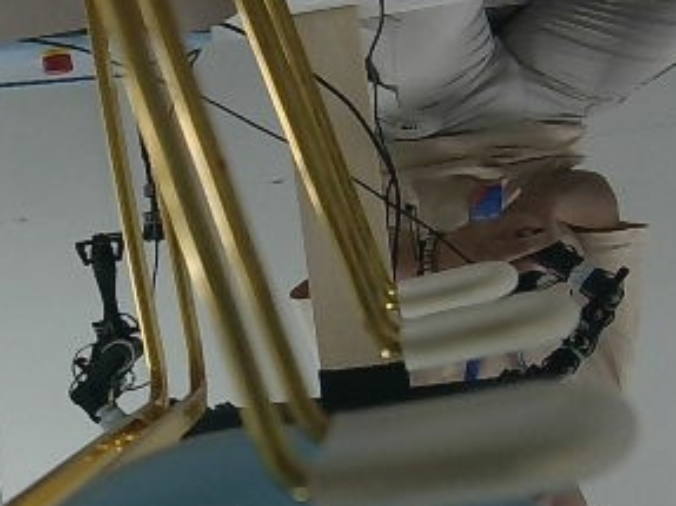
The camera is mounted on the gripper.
Say the depth of the spot at 554,60. approximately 1.60 m
What distance separates the spot at 297,483 from the camera? approximately 0.08 m
How far is the spot at 554,60 from the spot at 535,147? approximately 0.13 m
Q: distance between the spot at 418,361 and the spot at 564,460? approximately 0.07 m
The spot at 418,361 or the spot at 564,460, which one's closer? the spot at 564,460
What is the distance between the camera and the spot at 535,147? approximately 1.65 m
